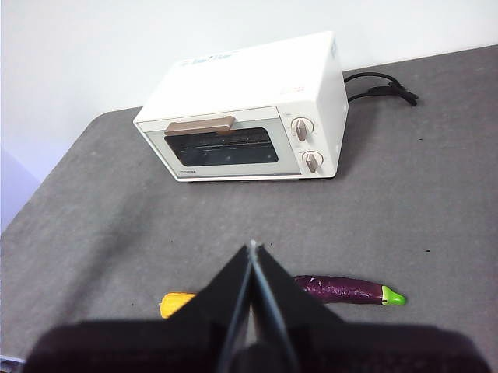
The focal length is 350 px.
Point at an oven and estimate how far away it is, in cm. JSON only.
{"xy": [249, 116], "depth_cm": 57.7}
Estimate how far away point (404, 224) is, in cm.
56.3
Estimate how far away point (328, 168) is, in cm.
62.9
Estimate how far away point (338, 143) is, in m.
0.657
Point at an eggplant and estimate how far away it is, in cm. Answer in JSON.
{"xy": [346, 290], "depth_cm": 48.8}
